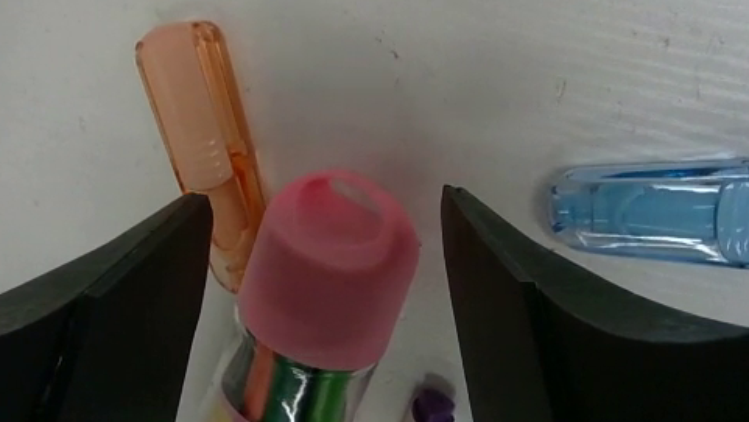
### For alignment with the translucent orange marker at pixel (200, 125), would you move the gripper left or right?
Left, as far as I can tell.

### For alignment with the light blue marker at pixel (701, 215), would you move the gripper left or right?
Right, as far as I can tell.

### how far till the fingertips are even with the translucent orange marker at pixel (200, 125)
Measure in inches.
About 1.3 in along the axis.

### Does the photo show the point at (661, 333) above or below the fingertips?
The point at (661, 333) appears below the fingertips in the photo.

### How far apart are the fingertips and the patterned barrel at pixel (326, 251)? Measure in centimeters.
Around 1.1 cm to the patterned barrel at pixel (326, 251).

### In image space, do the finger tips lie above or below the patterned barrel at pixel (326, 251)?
The finger tips appear above the patterned barrel at pixel (326, 251) in the frame.

